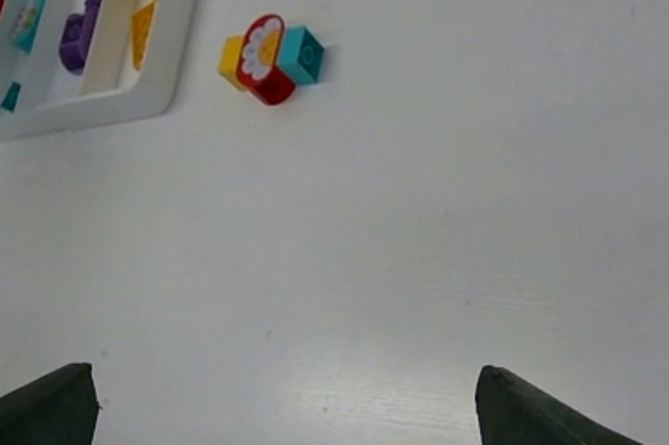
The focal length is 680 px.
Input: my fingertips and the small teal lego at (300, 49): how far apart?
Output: 41.0 cm
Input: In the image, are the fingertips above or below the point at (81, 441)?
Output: above
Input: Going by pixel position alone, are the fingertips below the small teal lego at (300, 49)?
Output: yes
